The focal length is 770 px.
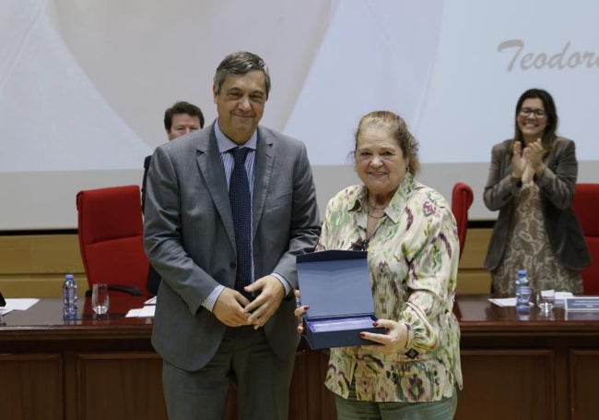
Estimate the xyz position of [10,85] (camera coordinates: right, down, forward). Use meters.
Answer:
(-1.74, -0.75, 4.62)

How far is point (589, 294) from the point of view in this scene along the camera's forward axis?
12.1 ft

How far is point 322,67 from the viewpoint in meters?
4.50

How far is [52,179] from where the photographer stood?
470 centimetres

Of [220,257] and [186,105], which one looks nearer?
[220,257]

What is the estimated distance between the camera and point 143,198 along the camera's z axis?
12.1ft

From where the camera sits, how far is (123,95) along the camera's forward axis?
4.64m

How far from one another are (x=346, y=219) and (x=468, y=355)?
3.76 feet

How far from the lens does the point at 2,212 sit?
4.76 metres

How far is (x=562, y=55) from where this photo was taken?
4.41 m

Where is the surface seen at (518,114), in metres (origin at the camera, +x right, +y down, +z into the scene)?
(1.04, -0.45, 3.65)

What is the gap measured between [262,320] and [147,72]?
9.60ft

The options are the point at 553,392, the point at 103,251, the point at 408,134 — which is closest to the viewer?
the point at 408,134

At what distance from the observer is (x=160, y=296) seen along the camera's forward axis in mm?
2209

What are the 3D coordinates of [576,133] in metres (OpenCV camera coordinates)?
(1.60, -0.44, 4.43)

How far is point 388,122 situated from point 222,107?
1.61 feet

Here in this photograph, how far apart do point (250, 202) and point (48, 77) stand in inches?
115

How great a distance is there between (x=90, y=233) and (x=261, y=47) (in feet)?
5.28

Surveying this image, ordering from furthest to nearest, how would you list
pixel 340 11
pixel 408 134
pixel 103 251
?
pixel 340 11 > pixel 103 251 > pixel 408 134

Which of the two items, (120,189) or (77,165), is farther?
(77,165)

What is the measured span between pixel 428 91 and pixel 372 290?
9.25 ft

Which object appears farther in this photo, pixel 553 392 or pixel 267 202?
pixel 553 392

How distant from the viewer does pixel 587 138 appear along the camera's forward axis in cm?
443
